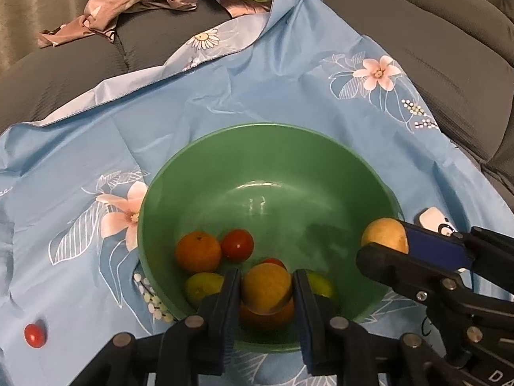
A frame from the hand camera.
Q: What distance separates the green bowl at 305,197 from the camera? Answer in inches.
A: about 10.5 inches
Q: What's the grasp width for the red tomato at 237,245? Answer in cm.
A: about 3.0 centimetres
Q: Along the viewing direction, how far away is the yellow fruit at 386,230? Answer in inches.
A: about 4.3 inches
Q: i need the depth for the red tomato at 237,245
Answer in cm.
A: about 21.2 centimetres
